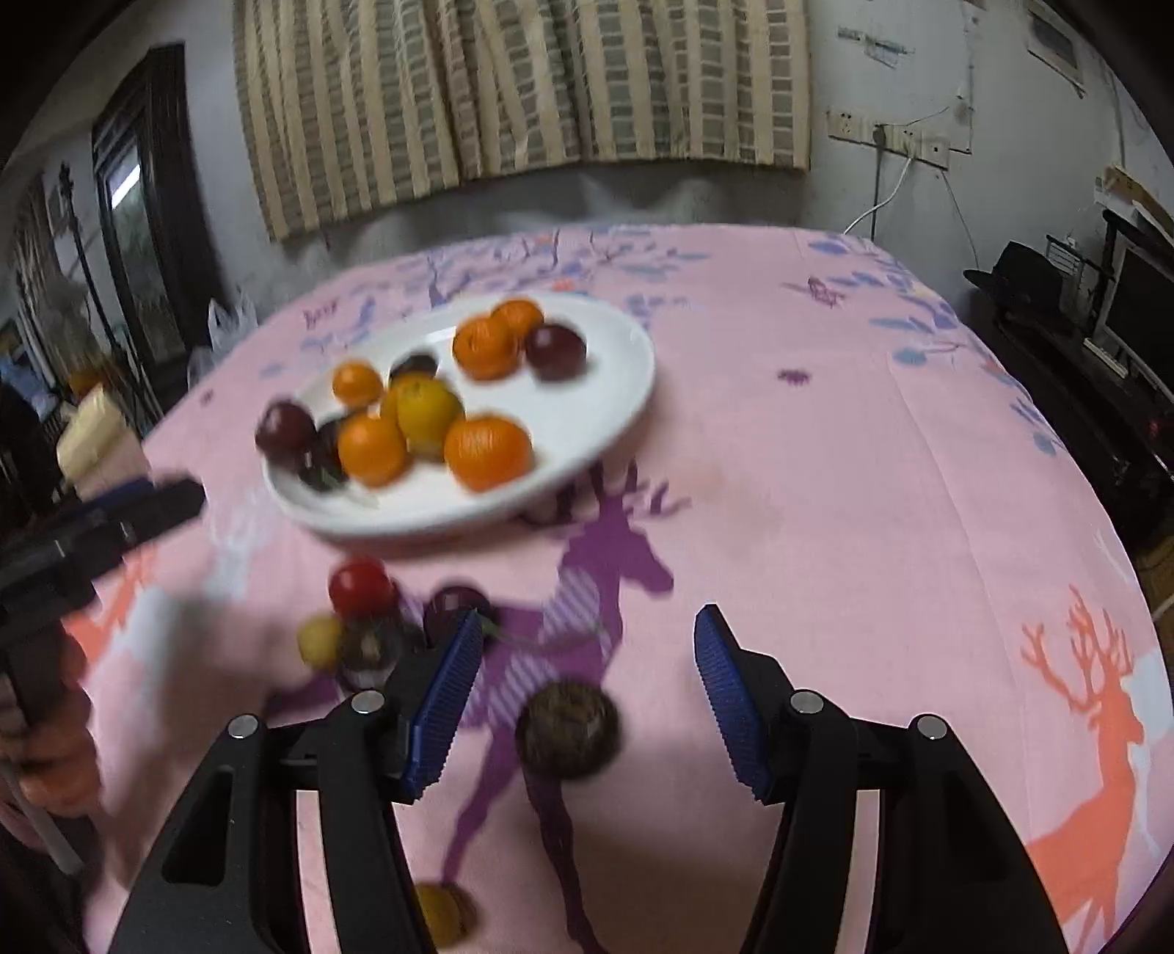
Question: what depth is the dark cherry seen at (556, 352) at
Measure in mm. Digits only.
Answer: 269

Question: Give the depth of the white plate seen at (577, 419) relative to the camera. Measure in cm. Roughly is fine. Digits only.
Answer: 26

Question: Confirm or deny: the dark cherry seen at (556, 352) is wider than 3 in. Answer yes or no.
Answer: No

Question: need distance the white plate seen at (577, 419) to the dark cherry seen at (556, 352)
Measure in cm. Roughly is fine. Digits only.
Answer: 5

